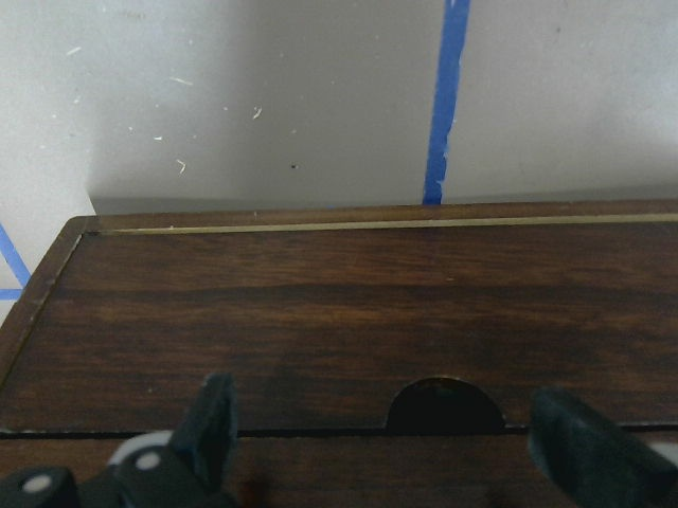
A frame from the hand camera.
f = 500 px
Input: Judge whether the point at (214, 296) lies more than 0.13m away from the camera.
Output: Yep.
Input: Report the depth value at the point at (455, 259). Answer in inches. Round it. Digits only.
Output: 9
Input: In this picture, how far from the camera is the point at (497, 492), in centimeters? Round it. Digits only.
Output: 15
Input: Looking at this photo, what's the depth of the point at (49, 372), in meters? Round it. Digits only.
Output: 0.18
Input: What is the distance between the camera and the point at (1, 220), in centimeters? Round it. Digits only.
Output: 27
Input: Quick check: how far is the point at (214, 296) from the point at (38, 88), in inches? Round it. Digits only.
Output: 5
